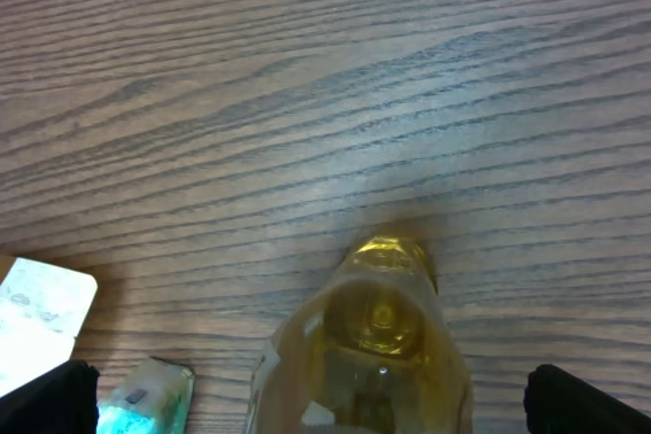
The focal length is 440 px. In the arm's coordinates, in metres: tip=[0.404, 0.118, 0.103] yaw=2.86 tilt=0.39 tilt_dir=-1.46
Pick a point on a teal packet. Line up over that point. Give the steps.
Teal packet: at (143, 410)
Going straight down, the gripper lands at: (360, 283)
Offset right in the image ≈ -0.086 m
Offset up in the image ≈ -0.048 m
Image right, in the arm's axes = (cos(yaw), sin(yaw)) = (cos(2.86), sin(2.86)) = (-0.961, 0.278)
Image up, in the arm's axes = (-sin(yaw), cos(yaw)) = (-0.278, -0.961)
Move = offset right × image right + offset up × image up = -0.086 × (-0.961, 0.278) + (-0.048) × (-0.278, -0.961) = (0.096, 0.022) m
New position = tip + move = (0.404, 0.118) + (0.096, 0.022) = (0.500, 0.140) m
Length of the move = √(0.096² + 0.022²) = 0.098 m
Lined up already (within 0.02 m)? 0.098 ≥ 0.02, so no
